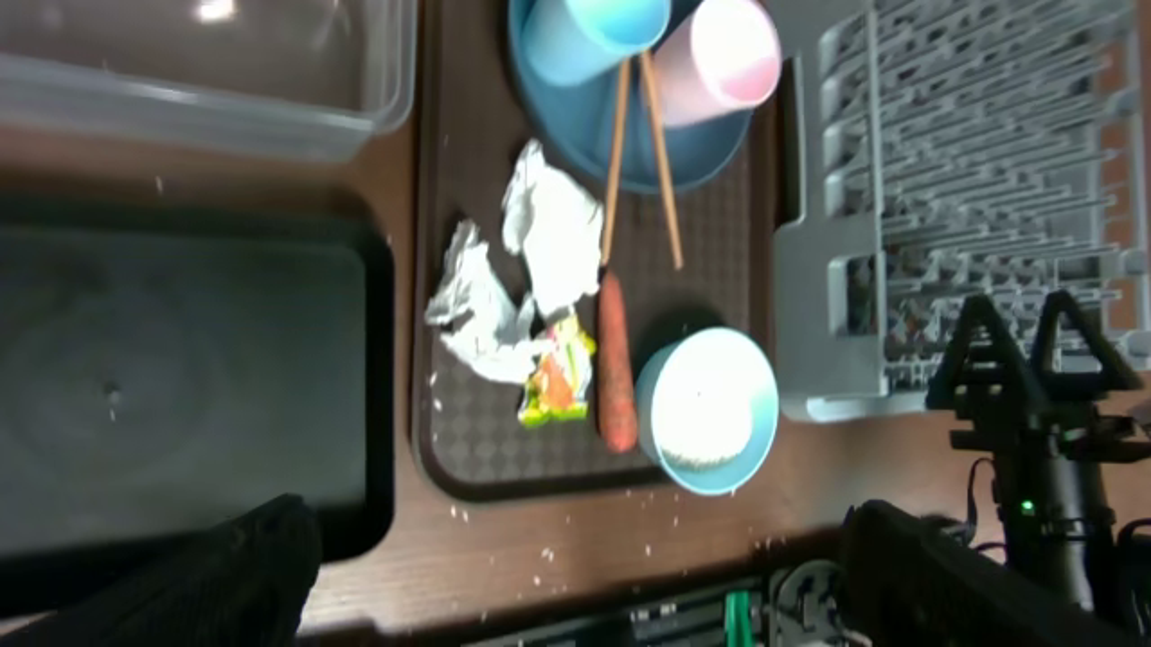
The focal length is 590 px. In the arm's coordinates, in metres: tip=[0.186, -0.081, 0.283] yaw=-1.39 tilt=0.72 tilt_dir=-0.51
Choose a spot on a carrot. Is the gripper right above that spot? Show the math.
Carrot: at (614, 360)
Spot straight below the gripper: (343, 410)
Error right in the image ≈ 0.176 m
Error up in the image ≈ 0.033 m
Image right, in the arm's axes = (cos(yaw), sin(yaw)) = (cos(-1.39), sin(-1.39)) = (0.180, -0.984)
Image up, in the arm's axes = (-sin(yaw), cos(yaw)) = (0.984, 0.180)
Move = error right · image right + error up · image up = 0.176 · (0.180, -0.984) + 0.033 · (0.984, 0.180) = (0.064, -0.167) m
New position = tip + move = (0.186, -0.081) + (0.064, -0.167) = (0.250, -0.248) m
Distance to move = √(0.064² + (-0.167)²) = 0.179 m
Lined up (within 0.02 m)? 0.179 ≥ 0.02, so no
